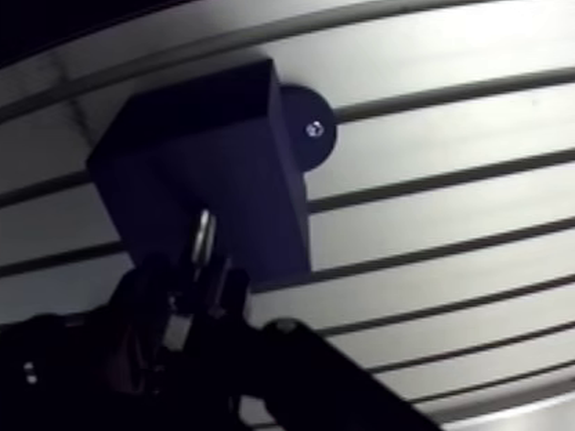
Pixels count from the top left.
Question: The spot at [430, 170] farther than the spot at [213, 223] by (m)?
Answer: 0.077 m.

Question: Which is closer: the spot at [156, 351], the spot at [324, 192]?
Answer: The spot at [156, 351].

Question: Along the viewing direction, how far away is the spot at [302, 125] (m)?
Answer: 0.251 m.

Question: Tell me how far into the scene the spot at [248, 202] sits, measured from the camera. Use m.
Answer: 0.206 m.

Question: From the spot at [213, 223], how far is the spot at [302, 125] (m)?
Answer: 0.076 m.

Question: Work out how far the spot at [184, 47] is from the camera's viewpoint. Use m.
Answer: 0.246 m.

